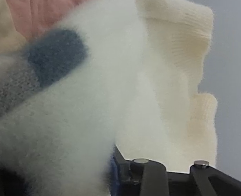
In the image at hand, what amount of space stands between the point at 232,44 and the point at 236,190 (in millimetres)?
1701

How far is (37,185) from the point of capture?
100 millimetres

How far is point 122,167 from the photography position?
0.115m

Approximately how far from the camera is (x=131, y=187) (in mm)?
108

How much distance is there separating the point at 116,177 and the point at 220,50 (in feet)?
5.548

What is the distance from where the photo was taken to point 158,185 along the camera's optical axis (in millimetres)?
91

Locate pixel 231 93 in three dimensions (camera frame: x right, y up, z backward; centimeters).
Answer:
(73.1, 2.1, -170.4)

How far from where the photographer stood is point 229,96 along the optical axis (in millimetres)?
1715

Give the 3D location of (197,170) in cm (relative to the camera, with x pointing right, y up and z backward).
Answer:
(3.1, -2.8, -10.3)

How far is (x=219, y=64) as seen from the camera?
167.2 centimetres

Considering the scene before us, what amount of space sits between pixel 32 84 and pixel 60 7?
0.504 ft

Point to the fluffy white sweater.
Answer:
(58, 118)

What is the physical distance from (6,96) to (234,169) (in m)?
2.038

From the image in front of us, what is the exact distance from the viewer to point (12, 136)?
9.3 cm

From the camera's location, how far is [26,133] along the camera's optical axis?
0.095 m
